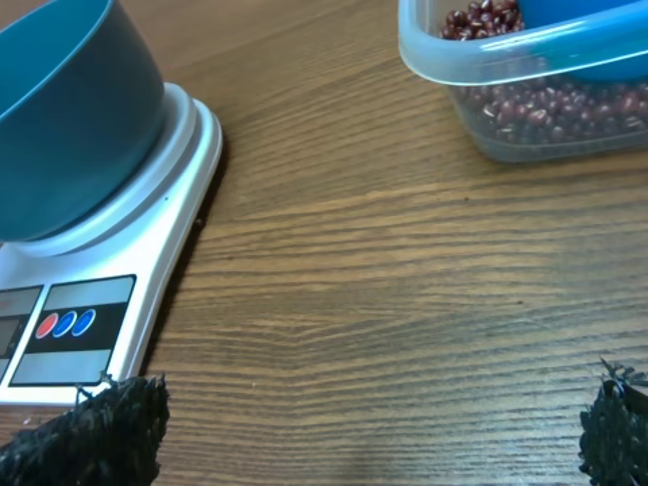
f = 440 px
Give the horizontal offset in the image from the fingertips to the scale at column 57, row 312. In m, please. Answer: Left: 0.176 m.
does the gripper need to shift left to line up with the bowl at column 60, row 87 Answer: Yes.
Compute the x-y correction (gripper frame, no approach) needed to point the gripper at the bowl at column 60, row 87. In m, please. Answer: Left: 0.144 m; up: 0.053 m.
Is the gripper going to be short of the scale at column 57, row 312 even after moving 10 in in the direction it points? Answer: No.
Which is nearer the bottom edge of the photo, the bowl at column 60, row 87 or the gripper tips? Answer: The gripper tips.
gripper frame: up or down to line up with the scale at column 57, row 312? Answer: Down.
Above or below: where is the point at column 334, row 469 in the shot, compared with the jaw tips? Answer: Below.
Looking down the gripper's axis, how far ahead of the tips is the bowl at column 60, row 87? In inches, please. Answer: 5.1 in.
